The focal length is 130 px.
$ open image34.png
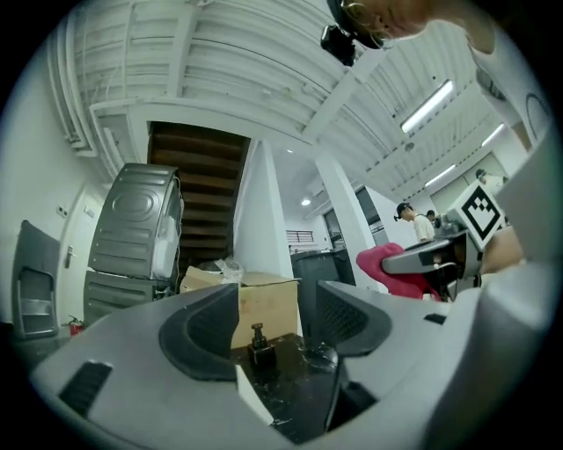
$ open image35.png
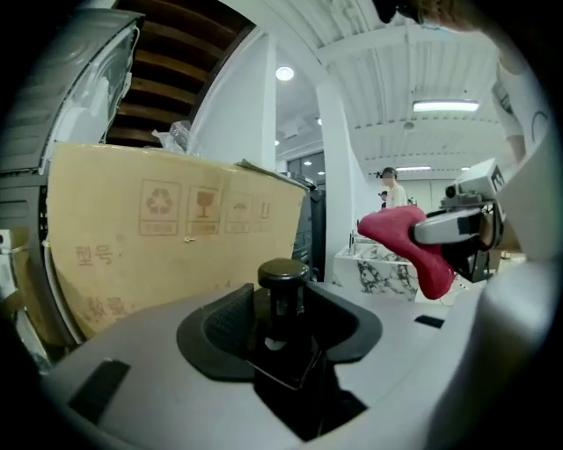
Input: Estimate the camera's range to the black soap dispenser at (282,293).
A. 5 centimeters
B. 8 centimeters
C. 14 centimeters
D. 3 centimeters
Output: B.
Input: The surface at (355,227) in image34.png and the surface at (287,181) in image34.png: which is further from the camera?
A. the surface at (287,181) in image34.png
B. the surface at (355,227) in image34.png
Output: A.
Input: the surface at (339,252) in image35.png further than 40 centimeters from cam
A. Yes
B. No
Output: A.
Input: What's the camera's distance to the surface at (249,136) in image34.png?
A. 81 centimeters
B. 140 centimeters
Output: B.
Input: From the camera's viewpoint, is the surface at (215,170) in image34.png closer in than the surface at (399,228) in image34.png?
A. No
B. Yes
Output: B.
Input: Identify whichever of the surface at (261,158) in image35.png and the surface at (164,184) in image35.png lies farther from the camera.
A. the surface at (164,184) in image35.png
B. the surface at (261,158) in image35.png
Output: B.
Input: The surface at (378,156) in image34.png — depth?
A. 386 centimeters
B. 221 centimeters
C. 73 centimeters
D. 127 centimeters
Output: B.
